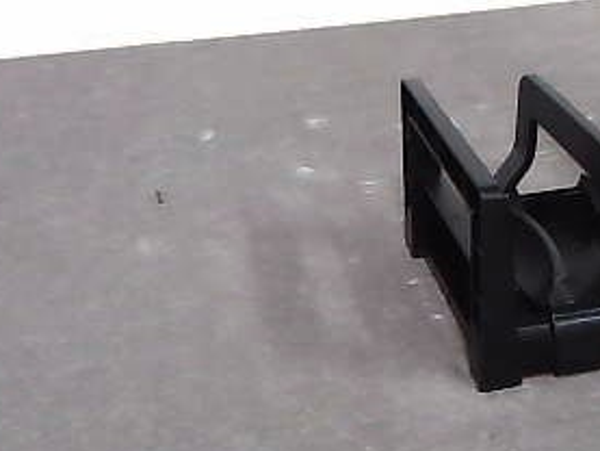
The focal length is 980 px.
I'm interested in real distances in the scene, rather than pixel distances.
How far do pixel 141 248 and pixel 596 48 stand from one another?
387 millimetres

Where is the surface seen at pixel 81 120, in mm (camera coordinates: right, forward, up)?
(-134, 638, 64)

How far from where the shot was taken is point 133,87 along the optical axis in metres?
0.689

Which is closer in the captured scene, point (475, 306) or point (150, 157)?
point (475, 306)

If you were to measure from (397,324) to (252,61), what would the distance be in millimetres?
372

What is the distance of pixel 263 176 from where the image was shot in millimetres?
541

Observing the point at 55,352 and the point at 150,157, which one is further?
the point at 150,157

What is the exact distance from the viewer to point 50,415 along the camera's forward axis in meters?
0.360

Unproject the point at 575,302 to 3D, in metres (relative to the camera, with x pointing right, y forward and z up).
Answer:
(0.102, 0.356, -0.028)

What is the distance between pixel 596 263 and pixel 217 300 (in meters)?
0.162

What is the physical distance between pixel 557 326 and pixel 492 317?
0.089ft

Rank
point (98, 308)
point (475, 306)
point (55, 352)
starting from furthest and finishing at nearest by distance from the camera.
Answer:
point (98, 308)
point (55, 352)
point (475, 306)

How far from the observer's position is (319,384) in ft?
1.186

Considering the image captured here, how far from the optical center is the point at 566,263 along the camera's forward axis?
38.7cm

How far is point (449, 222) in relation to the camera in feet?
1.251

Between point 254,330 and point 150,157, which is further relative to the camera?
point 150,157

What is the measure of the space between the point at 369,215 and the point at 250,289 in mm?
87

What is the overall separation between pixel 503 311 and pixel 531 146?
11.7cm

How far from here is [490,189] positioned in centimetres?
31.8

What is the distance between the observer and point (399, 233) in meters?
0.469

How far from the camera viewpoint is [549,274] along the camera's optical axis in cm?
37.5

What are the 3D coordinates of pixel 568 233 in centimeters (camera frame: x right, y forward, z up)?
(11.3, 40.8, -0.3)

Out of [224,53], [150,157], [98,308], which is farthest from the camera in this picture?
[224,53]
